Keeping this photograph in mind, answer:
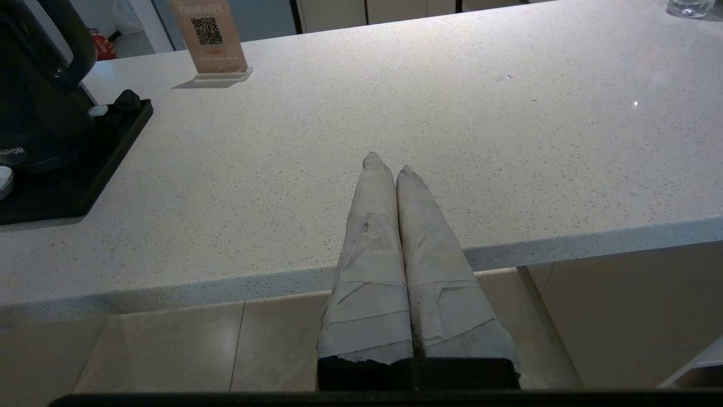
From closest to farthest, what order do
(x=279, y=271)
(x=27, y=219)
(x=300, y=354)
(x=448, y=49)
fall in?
(x=279, y=271)
(x=27, y=219)
(x=448, y=49)
(x=300, y=354)

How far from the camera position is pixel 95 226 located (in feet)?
1.287

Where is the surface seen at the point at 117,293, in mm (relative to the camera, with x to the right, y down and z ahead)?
(-224, 77, 332)

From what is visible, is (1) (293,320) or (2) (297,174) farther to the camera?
(1) (293,320)

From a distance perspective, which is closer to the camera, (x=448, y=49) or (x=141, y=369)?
(x=448, y=49)

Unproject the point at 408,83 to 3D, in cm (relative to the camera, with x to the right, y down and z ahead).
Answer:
(6.5, -18.4, 54.5)

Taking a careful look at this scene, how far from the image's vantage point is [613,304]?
82.8cm

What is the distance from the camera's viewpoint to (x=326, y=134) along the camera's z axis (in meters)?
0.473

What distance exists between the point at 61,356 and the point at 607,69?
158.9 centimetres

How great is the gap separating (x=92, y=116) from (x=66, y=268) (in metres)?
0.251

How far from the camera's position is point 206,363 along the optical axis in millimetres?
1197

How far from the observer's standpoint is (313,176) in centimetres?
41.5

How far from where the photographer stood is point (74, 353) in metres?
1.200

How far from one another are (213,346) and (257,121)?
0.996m

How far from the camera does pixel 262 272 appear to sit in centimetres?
32.7

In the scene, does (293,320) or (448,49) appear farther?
(293,320)

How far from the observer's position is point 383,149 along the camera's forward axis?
0.436 m

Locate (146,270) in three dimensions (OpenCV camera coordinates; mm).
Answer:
(-205, 59, 343)

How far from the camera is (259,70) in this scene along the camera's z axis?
0.636 metres

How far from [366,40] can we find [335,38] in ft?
0.222

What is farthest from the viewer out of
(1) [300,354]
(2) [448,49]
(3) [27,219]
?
(1) [300,354]

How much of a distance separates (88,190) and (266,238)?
0.240m

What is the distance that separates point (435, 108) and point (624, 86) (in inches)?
9.86
